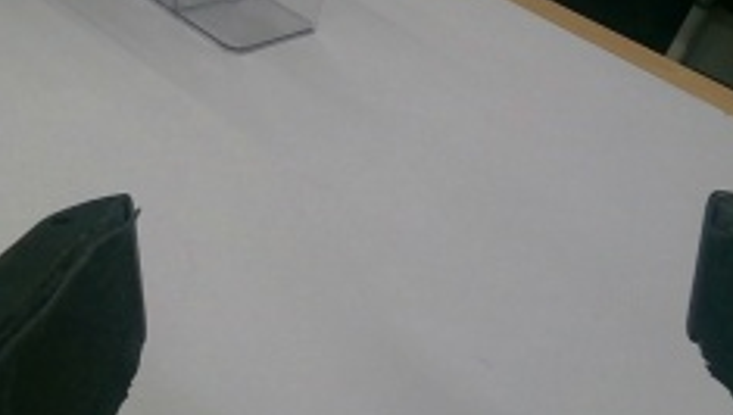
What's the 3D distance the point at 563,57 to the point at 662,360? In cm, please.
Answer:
Close to 22.1 cm.
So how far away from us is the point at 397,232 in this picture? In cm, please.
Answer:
The camera is 23.8 cm from the point at 397,232.
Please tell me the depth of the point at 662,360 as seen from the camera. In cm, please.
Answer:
22.1 cm from the camera.
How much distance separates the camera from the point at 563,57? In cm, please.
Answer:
Around 39.4 cm.
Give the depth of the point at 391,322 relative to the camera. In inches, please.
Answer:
Estimated at 8.1 in.
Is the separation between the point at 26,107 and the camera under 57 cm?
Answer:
Yes.
